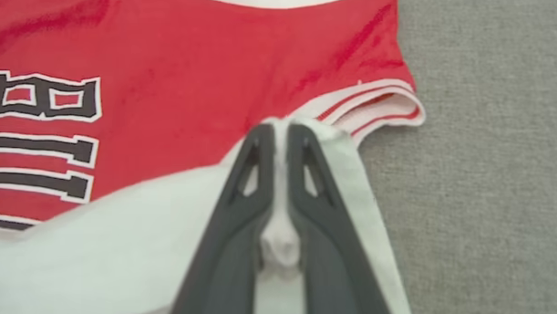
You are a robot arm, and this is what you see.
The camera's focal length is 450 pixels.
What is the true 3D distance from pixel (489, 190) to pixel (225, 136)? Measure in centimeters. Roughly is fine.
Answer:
About 11 centimeters
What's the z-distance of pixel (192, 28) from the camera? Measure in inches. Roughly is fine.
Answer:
About 9 inches
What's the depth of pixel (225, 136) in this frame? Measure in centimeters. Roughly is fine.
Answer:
About 19 centimeters
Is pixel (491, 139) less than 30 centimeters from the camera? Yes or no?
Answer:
Yes
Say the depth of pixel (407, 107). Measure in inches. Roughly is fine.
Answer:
About 7 inches
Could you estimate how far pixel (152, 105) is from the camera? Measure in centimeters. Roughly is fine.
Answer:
About 20 centimeters
